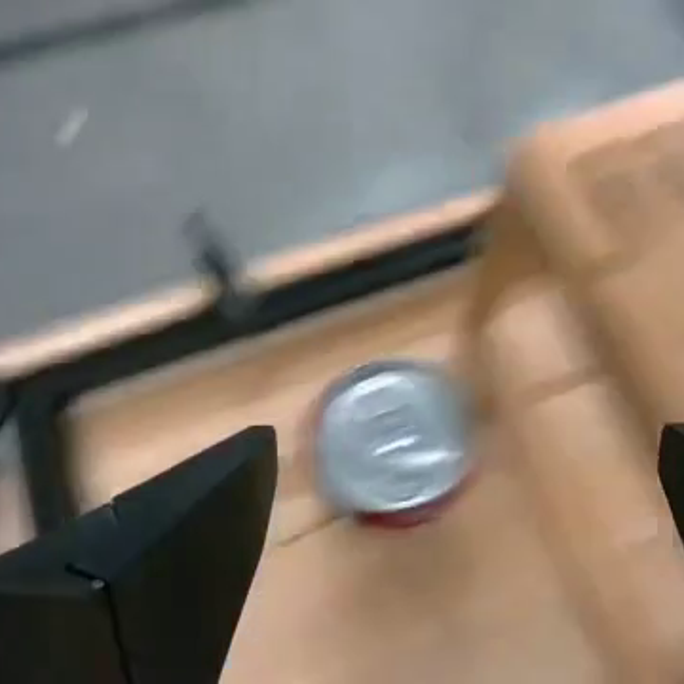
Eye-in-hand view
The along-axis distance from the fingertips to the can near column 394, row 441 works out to 3.7 in.
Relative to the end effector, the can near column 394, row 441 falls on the left.
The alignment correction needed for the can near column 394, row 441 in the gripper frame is 0.7 in left and 1.9 in down.
